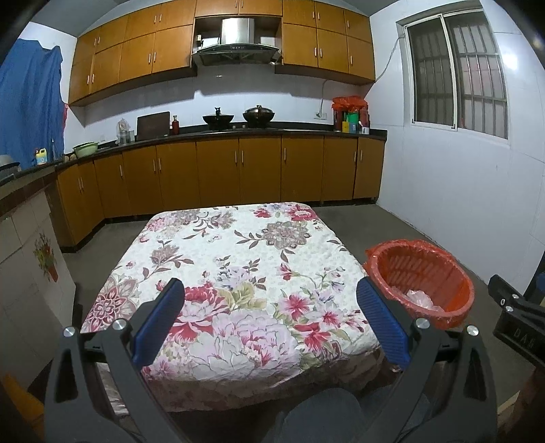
1. Is pixel column 214, row 172 at a shallower depth than pixel column 119, row 305? Write 1 for yes and 0 for no.
0
2. From the camera's point of view, is pixel column 444, row 209 or pixel column 336, row 99 farther away?
pixel column 336, row 99
3. How far does pixel column 379, row 155 lie from the point of view of this shot?
198 centimetres
4. Looking at this photo, what's the depth of pixel column 116, row 219?
179 centimetres
5. What's the range from the camera to pixel column 363, row 252?
136 centimetres
